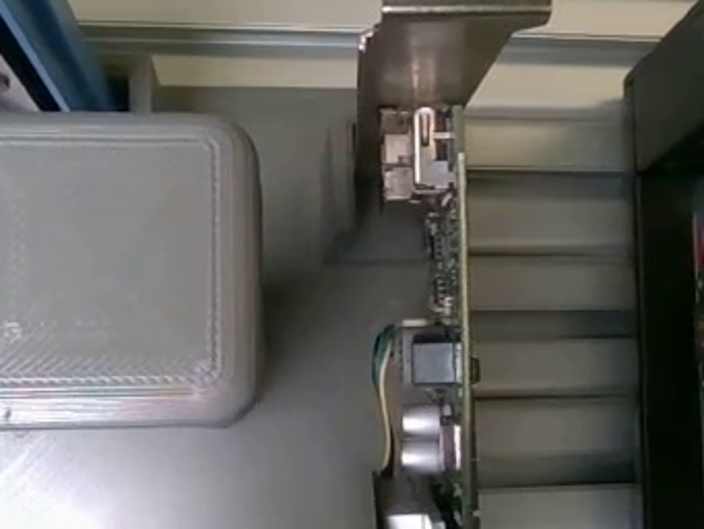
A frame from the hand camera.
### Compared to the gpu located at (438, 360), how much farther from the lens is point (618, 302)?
About 9.6 cm.

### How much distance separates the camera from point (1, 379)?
About 6.8 cm.

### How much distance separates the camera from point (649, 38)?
About 24.4 cm.

